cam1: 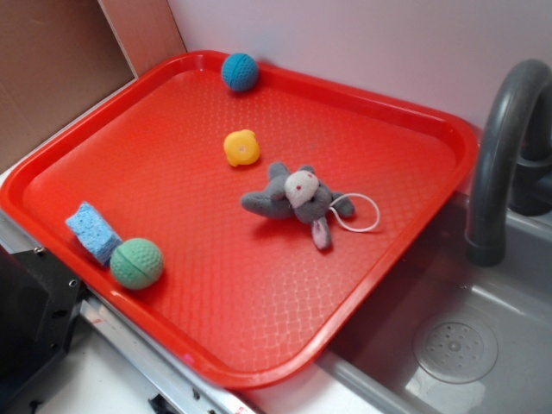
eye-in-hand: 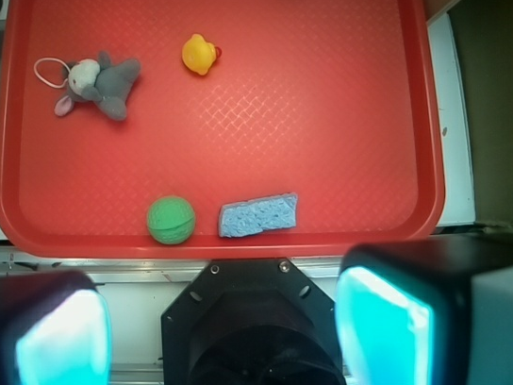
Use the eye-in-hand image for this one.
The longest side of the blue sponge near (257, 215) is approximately 6.6cm.
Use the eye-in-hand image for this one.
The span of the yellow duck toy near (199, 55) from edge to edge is 3.2cm.
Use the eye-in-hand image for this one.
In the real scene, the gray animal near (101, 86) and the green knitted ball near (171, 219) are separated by 12.4cm, point to point.
